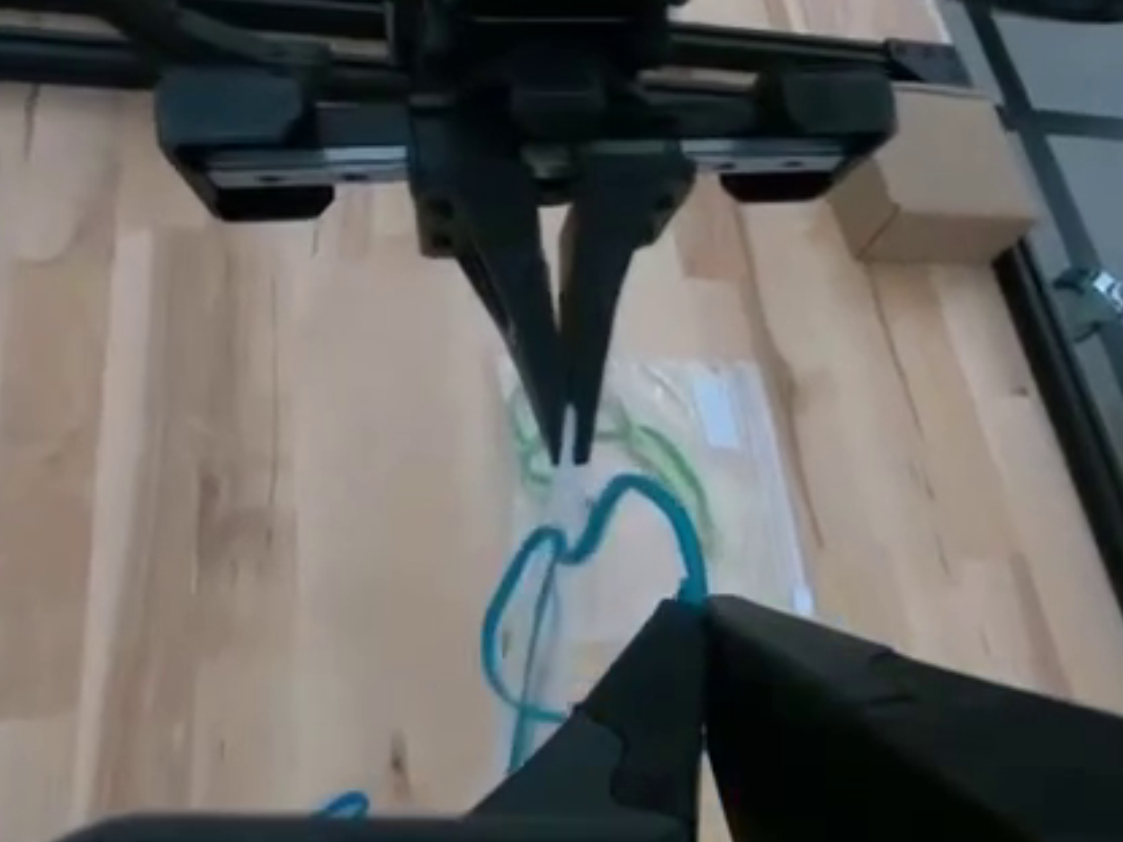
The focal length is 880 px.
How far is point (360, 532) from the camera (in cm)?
41.7
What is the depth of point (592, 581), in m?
0.434
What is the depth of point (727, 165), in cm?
24.8
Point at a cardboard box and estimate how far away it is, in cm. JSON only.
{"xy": [929, 203], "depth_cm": 53.3}
